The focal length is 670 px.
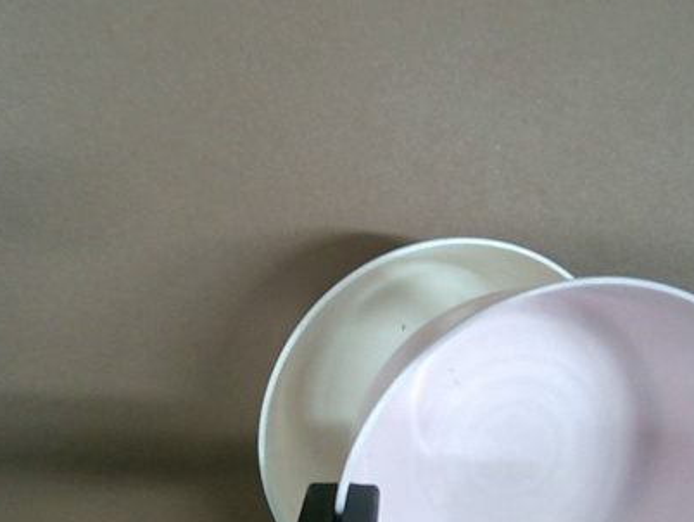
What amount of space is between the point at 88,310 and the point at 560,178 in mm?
166

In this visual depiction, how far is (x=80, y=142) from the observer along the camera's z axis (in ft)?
0.68

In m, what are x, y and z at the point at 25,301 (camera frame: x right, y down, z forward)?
(-0.099, 0.013, 0.210)

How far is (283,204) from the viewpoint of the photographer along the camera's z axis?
0.22 metres

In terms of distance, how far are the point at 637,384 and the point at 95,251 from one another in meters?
0.17

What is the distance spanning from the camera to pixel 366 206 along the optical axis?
0.23 metres

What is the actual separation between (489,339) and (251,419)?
8.9cm

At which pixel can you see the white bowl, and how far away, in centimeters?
[353, 377], 22.7 centimeters

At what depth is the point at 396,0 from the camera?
8.68 inches

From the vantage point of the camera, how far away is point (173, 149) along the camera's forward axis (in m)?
0.21

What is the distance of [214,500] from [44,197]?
0.371 ft

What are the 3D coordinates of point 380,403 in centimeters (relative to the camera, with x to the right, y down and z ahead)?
(0.8, 3.2, 15.0)

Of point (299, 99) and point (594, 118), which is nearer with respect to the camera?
point (299, 99)

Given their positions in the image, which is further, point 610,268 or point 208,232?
point 610,268

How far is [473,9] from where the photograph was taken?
0.740ft

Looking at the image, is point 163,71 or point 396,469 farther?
point 163,71

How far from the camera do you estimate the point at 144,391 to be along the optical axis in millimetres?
220

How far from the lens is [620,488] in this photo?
192mm

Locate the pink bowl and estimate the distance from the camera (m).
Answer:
(594, 464), 0.194 m
